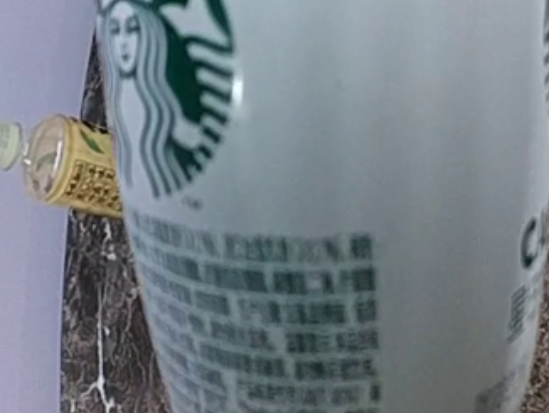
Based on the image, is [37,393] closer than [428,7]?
No

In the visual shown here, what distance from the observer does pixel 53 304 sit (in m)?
0.661

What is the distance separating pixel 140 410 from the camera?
52.7 centimetres

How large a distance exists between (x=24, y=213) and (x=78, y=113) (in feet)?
0.490

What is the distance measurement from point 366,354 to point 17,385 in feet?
2.217

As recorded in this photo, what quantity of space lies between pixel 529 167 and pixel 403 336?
0.058 feet

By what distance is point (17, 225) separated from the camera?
636 mm

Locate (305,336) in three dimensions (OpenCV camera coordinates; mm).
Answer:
(2, 10, 45)

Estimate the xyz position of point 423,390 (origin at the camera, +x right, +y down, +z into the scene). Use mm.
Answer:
(12, 16, 47)

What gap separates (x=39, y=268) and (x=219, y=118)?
67.6cm

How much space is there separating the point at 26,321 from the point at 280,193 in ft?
2.211

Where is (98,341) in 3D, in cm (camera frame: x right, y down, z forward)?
(-18.7, 14.4, 58.6)

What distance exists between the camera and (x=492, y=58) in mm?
40

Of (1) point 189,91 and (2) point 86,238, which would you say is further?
(2) point 86,238

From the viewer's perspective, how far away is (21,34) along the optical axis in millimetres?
650

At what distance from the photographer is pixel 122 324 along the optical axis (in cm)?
56.2

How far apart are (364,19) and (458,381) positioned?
1.25 inches

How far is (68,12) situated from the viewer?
70.3 cm

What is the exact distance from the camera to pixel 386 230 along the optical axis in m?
0.042

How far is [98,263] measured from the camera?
1.981ft
